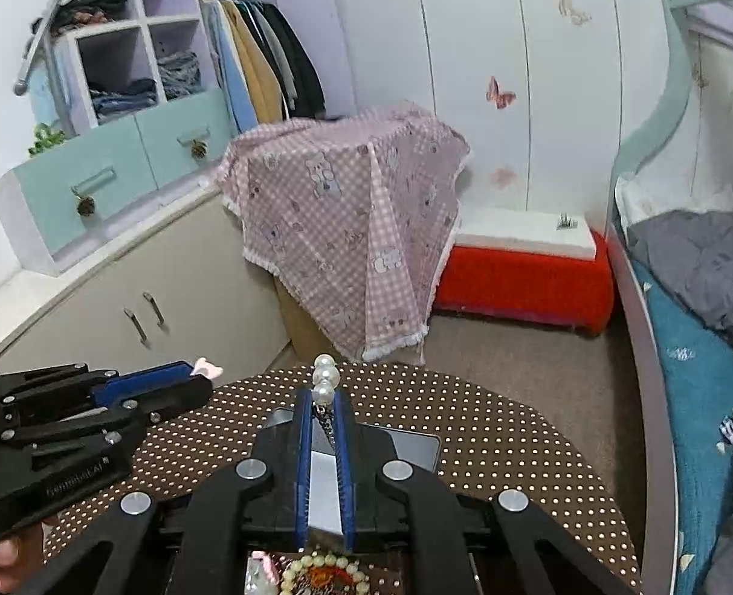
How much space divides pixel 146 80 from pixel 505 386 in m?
1.51

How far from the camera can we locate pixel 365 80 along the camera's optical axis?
1.39m

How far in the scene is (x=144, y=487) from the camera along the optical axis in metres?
0.30

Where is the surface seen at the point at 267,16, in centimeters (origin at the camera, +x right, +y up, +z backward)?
(-33.4, 107.8, -108.7)

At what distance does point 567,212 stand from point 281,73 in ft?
4.18

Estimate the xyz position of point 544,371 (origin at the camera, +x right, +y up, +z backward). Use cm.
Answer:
(66.2, -26.3, -124.8)

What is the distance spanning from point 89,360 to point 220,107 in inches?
34.15

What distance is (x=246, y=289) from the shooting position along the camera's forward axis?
45.65 inches

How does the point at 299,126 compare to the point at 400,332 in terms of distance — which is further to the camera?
the point at 299,126

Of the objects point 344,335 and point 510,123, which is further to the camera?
point 510,123

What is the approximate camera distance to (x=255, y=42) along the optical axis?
3.405ft

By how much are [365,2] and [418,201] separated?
2.993 feet

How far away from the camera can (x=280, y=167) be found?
3.192ft

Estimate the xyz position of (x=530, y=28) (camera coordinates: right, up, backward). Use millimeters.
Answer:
(659, 1006, -1042)

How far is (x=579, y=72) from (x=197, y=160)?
1.42 m

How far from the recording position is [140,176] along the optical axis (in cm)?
82.8

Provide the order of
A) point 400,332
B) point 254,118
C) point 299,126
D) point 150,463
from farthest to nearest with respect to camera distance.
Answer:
point 299,126, point 254,118, point 400,332, point 150,463

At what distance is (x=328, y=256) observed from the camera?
3.479 feet

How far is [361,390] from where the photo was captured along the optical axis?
1.293 feet

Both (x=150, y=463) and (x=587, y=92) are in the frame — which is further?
(x=587, y=92)

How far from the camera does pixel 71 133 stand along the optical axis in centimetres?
63.9

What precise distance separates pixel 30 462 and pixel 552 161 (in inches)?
64.83

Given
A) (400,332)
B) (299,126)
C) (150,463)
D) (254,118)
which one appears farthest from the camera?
(299,126)
